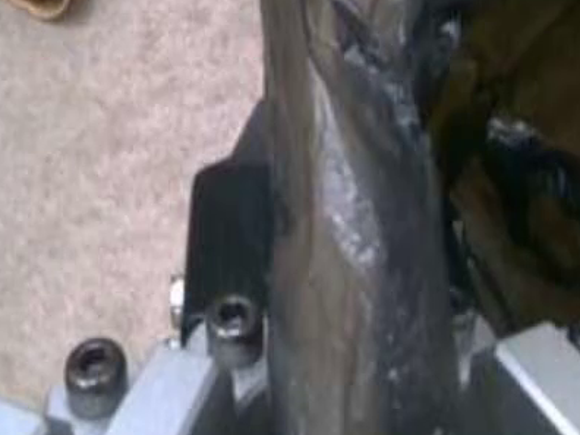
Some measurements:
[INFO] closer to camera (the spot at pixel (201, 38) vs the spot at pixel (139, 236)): The spot at pixel (139, 236).
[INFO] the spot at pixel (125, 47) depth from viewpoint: 0.632m.
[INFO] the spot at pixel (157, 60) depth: 0.624m.
